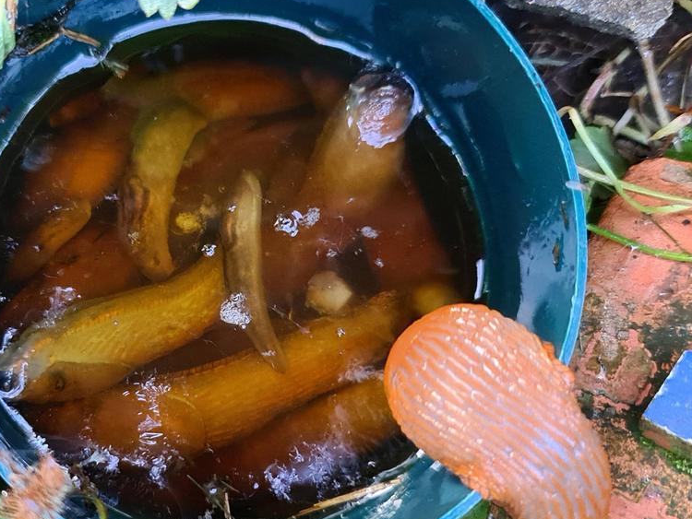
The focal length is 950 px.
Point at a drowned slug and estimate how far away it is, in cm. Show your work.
Pixel: (227, 389)
Endpoints: (45, 434), (401, 324)
Span in pixels = sqrt((401 - 45)^2 + (434 - 324)^2) = 373 px
True span ≈ 6.9 cm
Depth = focal length * true span / span in pixels = 950 * 6.9 / 373 = 17.6 cm
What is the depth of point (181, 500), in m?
0.168
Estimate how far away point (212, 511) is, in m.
0.168
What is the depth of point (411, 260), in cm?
18.5
